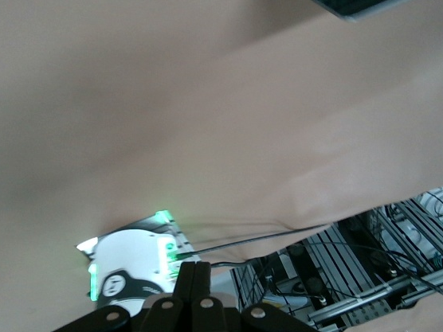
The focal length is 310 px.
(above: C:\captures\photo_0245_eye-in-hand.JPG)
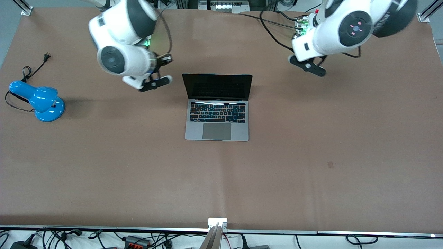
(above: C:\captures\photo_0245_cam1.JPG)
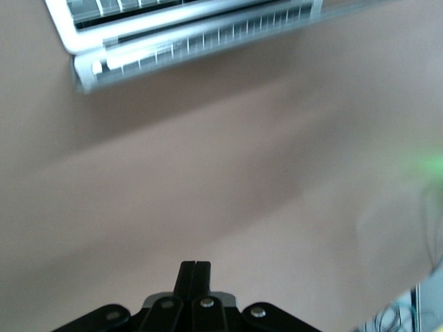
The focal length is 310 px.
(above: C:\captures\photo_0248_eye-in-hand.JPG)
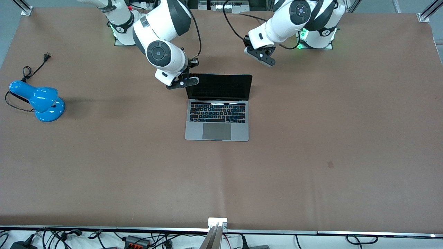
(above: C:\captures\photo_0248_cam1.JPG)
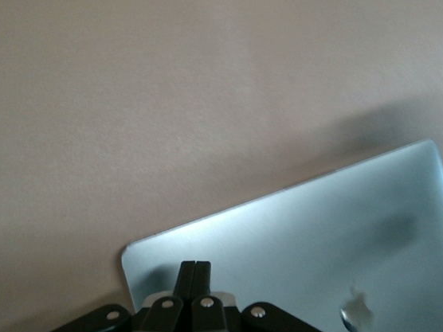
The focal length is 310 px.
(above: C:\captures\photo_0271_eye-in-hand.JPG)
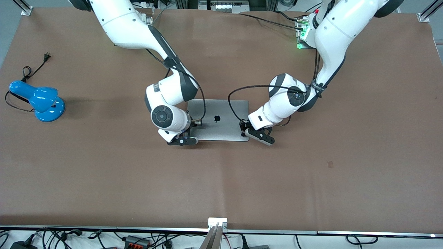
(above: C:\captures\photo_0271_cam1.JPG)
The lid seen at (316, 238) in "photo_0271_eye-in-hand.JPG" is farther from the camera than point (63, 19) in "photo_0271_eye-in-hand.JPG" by 50 millimeters.
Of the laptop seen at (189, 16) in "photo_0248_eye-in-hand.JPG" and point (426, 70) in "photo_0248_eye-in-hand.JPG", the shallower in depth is the laptop seen at (189, 16) in "photo_0248_eye-in-hand.JPG".
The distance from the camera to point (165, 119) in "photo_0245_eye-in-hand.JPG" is 470 millimeters.
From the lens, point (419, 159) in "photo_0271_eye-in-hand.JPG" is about 284 millimeters away.
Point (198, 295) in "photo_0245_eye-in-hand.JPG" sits 127 millimeters from the camera.
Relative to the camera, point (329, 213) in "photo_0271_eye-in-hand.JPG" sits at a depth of 239 millimeters.
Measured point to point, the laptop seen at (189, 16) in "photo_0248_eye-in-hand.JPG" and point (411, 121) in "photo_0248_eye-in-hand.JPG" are 404 millimeters apart.
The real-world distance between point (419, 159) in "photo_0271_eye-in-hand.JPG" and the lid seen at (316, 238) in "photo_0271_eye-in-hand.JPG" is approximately 137 millimeters.
